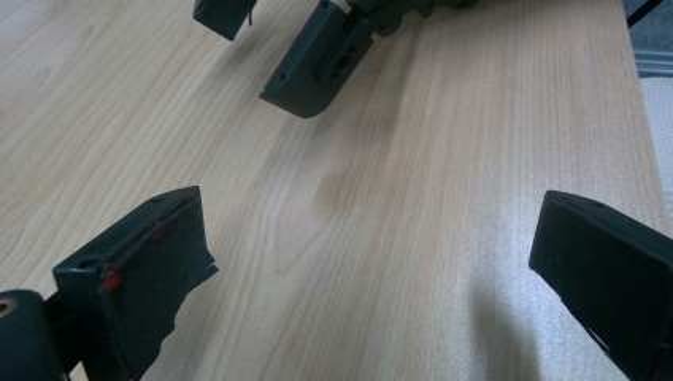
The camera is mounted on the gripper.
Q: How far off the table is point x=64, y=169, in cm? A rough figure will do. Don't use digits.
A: zero centimetres
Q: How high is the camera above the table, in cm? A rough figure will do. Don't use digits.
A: twelve centimetres
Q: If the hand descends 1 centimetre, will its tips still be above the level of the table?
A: yes
